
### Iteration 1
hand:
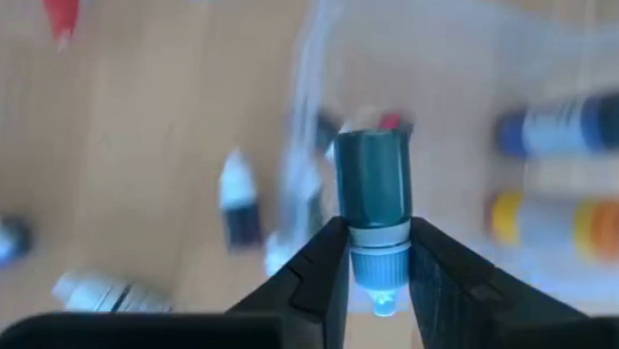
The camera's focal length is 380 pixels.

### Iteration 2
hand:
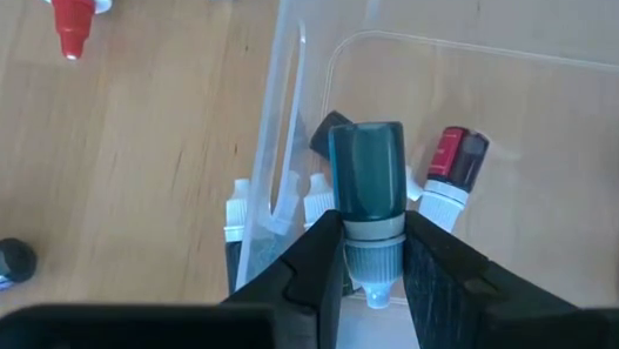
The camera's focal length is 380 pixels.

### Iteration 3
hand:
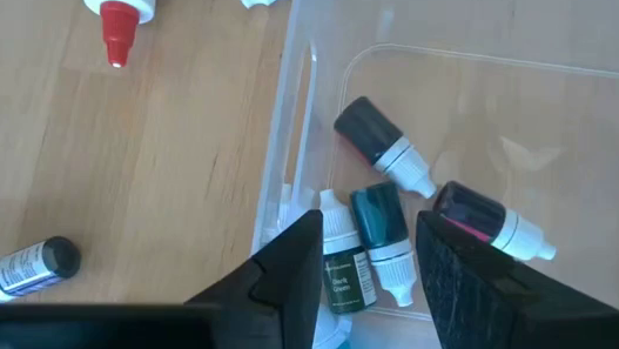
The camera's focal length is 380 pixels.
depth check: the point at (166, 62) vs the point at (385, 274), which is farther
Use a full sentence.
Comparing the point at (385, 274) and the point at (166, 62), the more distant object is the point at (166, 62).

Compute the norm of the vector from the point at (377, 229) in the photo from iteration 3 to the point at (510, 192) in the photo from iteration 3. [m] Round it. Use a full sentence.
The distance of the point at (377, 229) in the photo from iteration 3 from the point at (510, 192) in the photo from iteration 3 is about 0.07 metres.

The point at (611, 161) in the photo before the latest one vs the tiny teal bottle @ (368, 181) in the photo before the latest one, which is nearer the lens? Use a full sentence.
From the camera's viewpoint, the closer of the point at (611, 161) in the photo before the latest one and the tiny teal bottle @ (368, 181) in the photo before the latest one is the tiny teal bottle @ (368, 181) in the photo before the latest one.

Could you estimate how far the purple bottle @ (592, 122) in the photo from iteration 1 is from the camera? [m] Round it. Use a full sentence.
The camera sees the purple bottle @ (592, 122) in the photo from iteration 1 at a depth of 0.20 metres.

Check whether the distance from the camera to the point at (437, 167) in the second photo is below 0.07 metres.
No

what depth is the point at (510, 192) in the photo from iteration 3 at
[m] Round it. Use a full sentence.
As far as I can tell, the point at (510, 192) in the photo from iteration 3 is 0.16 metres from the camera.

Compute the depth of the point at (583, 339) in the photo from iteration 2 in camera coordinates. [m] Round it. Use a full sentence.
The point at (583, 339) in the photo from iteration 2 appears at a camera distance of 0.04 metres.

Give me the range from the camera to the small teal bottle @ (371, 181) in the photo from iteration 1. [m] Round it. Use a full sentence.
The camera sees the small teal bottle @ (371, 181) in the photo from iteration 1 at a depth of 0.09 metres.

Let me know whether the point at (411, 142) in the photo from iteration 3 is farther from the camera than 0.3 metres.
No

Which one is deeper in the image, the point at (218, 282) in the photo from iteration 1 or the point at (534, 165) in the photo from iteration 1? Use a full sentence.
Given the point at (534, 165) in the photo from iteration 1 and the point at (218, 282) in the photo from iteration 1, the farther one from the lens is the point at (534, 165) in the photo from iteration 1.

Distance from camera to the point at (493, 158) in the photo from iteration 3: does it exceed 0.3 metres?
No

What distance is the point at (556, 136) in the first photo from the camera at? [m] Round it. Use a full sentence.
Looking through the camera, the point at (556, 136) in the first photo is about 0.22 metres away.

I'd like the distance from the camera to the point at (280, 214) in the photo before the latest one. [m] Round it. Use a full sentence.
The camera depth at the point at (280, 214) in the photo before the latest one is 0.16 metres.

